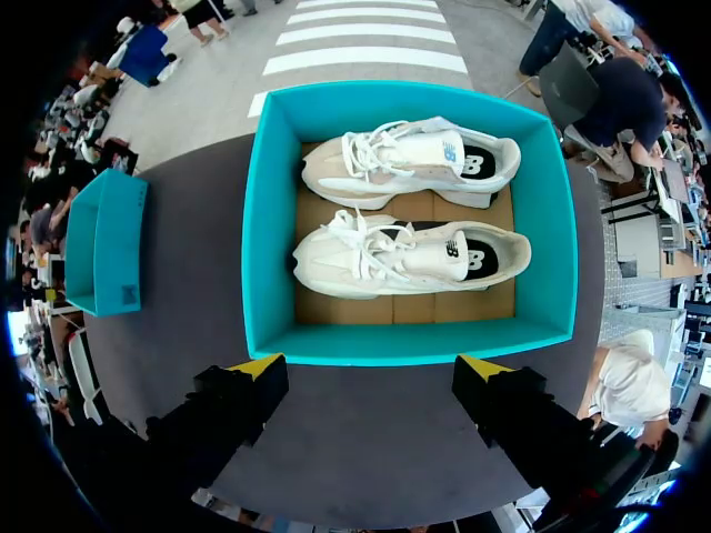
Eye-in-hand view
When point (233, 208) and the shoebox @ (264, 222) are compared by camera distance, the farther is point (233, 208).
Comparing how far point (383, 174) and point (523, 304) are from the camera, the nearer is point (383, 174).
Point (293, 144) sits 293mm from the camera.
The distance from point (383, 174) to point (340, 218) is 70mm.
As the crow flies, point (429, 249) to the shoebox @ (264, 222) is 178mm.
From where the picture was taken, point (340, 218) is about 262mm away.
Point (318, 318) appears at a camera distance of 335mm.
